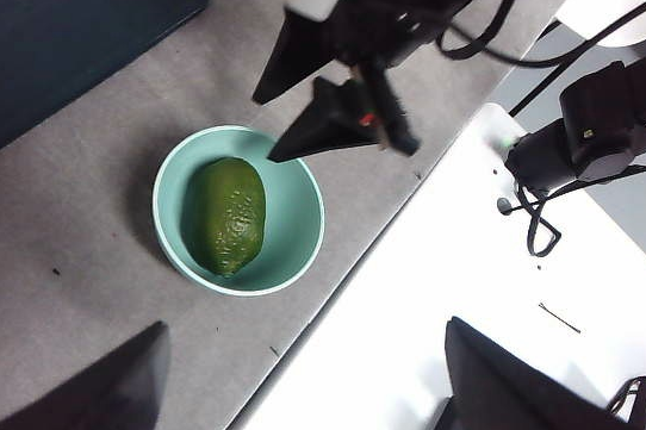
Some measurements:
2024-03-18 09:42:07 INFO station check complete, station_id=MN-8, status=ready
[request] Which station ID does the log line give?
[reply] MN-8
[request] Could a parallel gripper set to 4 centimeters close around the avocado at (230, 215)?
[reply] No
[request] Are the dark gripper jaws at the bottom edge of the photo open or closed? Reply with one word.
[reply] Open
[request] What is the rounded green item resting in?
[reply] A teal bowl
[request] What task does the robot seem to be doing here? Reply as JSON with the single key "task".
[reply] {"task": "picking a green fruit out of a bowl or placing it there"}
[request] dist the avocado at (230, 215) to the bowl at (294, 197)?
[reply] 6.2 centimeters
